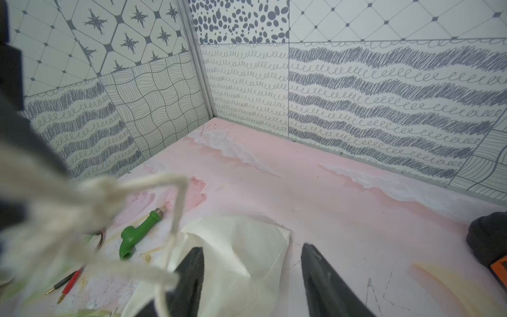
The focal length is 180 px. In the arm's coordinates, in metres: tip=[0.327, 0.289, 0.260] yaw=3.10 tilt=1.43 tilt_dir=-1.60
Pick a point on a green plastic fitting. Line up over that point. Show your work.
Green plastic fitting: at (137, 233)
Spot straight below the gripper: below the picture
Offset right in the picture ≈ -0.267 m
Offset up in the picture ≈ 0.170 m
Picture right, in the arm's axes = (cos(yaw), sin(yaw)) = (cos(3.10), sin(3.10)) = (-0.999, 0.042)
Picture up, in the arm's axes = (-sin(yaw), cos(yaw)) = (-0.042, -0.999)
Move = offset right × picture right + offset up × picture up = -0.267 × (-0.999, 0.042) + 0.170 × (-0.042, -0.999) = (0.260, -0.181) m
Goal = tip + move = (0.327, 0.289) + (0.260, -0.181) = (0.587, 0.108) m
Length of the move = √(0.260² + (-0.181)²) = 0.317 m
Lined up already (within 0.02 m)? 0.317 ≥ 0.02, so no
